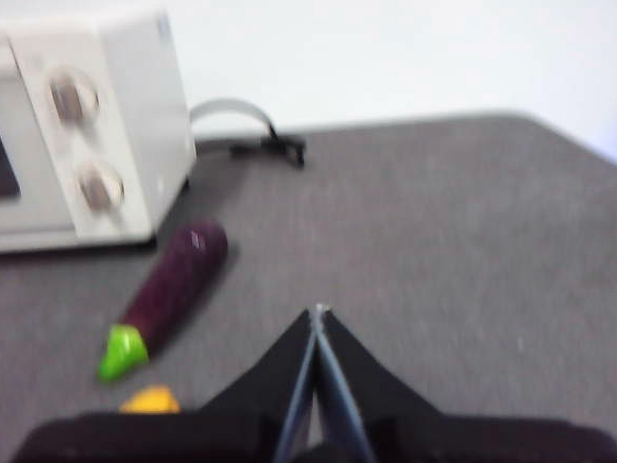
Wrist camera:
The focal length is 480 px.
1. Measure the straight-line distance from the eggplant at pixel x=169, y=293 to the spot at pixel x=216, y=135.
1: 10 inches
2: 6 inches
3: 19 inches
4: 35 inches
3
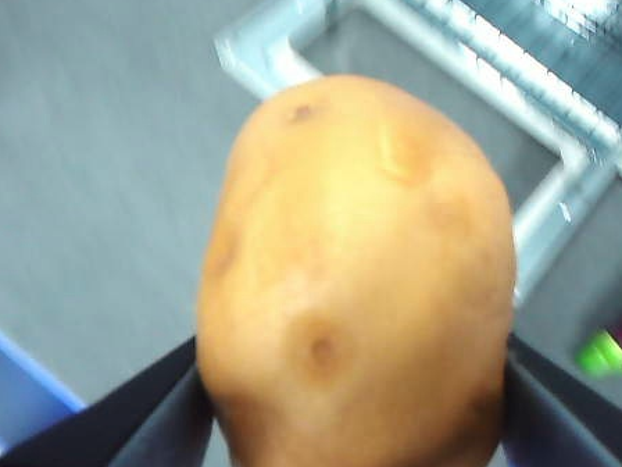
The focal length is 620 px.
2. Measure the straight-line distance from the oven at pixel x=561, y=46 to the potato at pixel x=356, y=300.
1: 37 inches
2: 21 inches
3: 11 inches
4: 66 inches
2
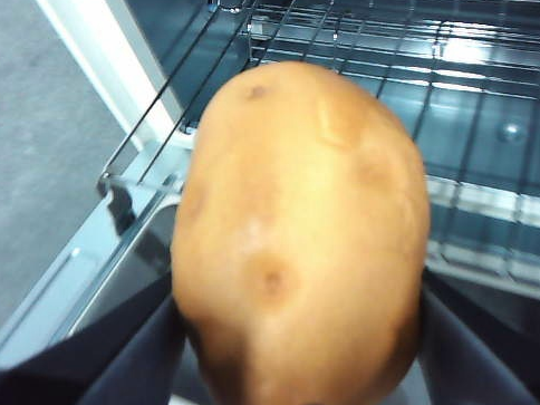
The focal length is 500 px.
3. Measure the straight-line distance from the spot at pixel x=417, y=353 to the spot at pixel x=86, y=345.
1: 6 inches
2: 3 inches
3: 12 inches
2
